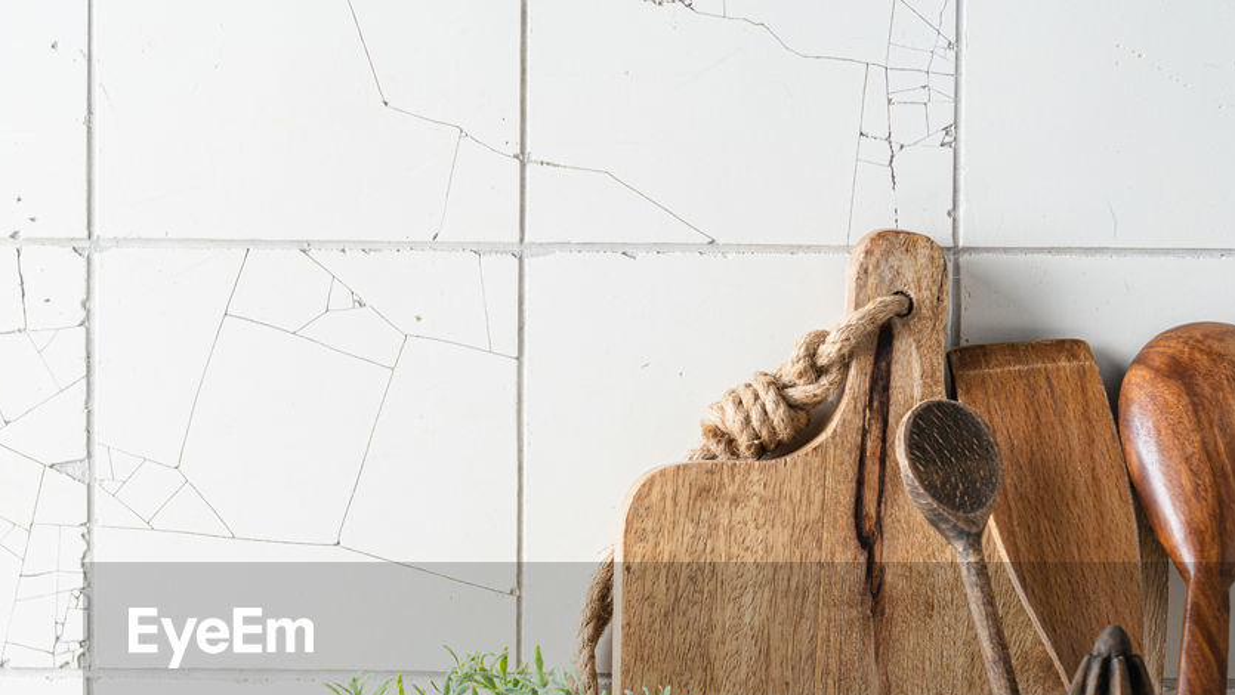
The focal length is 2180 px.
Input: Give me the range from the camera to the knotted rope.
Output: 949 millimetres
Input: I need to know if the carved wooden utensil near column 960, row 518 is closer than 2000 millimetres to the camera.
Output: yes
Input: Estimate depth: the wooden spatula near column 1058, row 491.
Output: 948 millimetres
Input: What is the depth value of point column 144, row 401?
Output: 984 millimetres
Input: Distance from camera to point column 1013, row 410: does it exceed 650 millimetres?
Output: yes
Input: From this vantage point, how far off is point column 722, row 129?
Output: 977 millimetres
Input: Tell me the distance from the viewpoint to point column 814, row 682.
Output: 953 millimetres
Input: Find the real distance, not the image one, between the knotted rope near column 752, row 434 and the wooden spatula near column 1058, row 491.
Output: 136 millimetres
